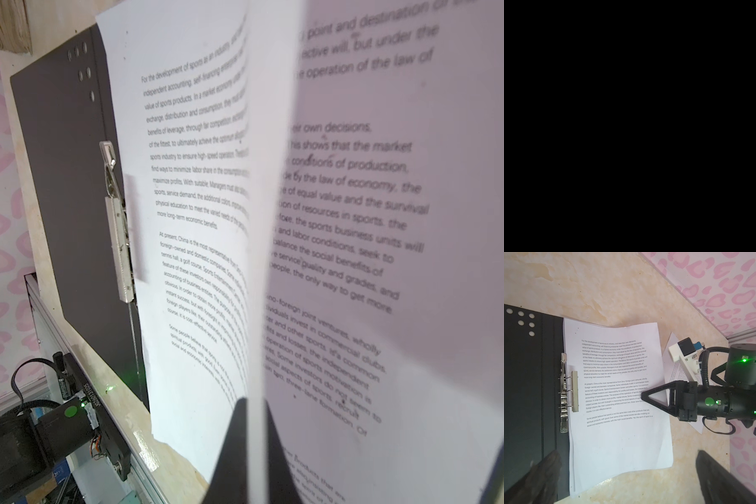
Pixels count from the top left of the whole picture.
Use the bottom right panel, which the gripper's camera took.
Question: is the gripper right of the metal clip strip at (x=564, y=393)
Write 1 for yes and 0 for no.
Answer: 1

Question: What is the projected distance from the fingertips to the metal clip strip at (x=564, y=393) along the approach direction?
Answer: ~6.2in

